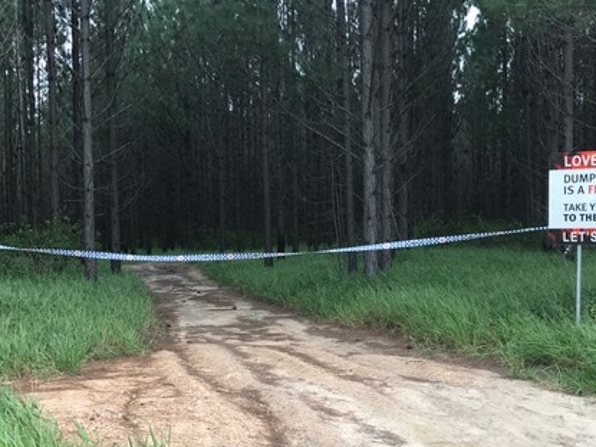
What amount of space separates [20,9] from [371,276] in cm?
1547

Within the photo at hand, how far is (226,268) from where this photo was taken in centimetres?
2159

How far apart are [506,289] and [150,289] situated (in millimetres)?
9698

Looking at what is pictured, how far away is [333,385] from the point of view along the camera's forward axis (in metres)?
6.05

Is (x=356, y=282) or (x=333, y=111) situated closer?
(x=356, y=282)

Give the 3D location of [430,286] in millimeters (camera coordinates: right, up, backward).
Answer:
(2235, -1069, -11026)

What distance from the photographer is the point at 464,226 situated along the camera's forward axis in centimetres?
2751

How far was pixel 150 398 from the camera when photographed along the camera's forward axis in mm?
5249

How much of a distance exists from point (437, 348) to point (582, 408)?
9.12 feet

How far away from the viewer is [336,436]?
15.0 ft

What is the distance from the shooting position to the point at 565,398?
5.61 meters

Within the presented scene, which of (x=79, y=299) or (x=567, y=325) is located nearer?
(x=567, y=325)

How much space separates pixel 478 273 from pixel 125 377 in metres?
9.10

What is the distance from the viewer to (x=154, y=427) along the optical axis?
14.5 ft

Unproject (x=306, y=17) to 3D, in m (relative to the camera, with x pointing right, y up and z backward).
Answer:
(0.27, 6.28, -20.35)

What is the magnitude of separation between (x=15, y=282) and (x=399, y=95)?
973cm

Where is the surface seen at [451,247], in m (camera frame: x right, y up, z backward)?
(5.51, -0.88, -23.40)

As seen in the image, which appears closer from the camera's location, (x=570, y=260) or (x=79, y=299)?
(x=79, y=299)

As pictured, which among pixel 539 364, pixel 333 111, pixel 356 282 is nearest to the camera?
pixel 539 364

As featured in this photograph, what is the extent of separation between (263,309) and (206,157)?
2041cm

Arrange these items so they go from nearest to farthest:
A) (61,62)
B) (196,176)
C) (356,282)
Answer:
(356,282) → (61,62) → (196,176)

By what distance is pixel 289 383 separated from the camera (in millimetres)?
6159

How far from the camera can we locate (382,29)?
14.0 metres
